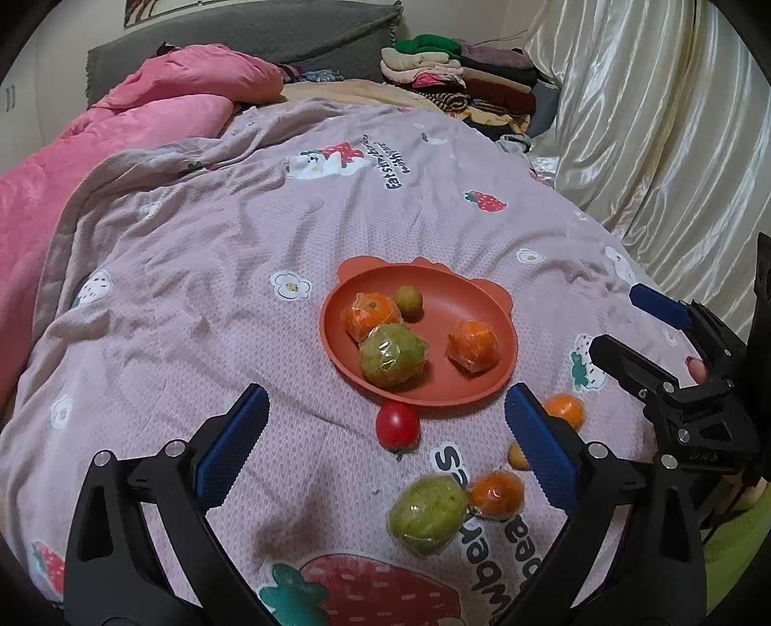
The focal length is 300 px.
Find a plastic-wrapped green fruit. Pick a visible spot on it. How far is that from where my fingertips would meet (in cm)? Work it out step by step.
Where the fingertips would meet: pixel (384, 385), depth ~ 13.1 cm
Plastic-wrapped green fruit: pixel (392, 353), depth ~ 19.0 cm
Ahead = object depth - fingertip depth = 19.0 - 13.1 = 5.9 cm
Right of the fingertips ~ 0.5 cm
Down from the fingertips ~ -0.6 cm
Straight-line distance = sqrt(ahead**2 + right**2 + down**2) = sqrt(5.9**2 + 0.5**2 + (-0.6)**2) = 6.0 cm
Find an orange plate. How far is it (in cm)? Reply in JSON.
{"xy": [451, 296], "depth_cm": 26.7}
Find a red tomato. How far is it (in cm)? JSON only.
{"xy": [397, 424], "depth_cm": 17.4}
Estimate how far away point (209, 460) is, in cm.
6.3
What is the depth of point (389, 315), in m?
0.222
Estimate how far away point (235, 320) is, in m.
0.217
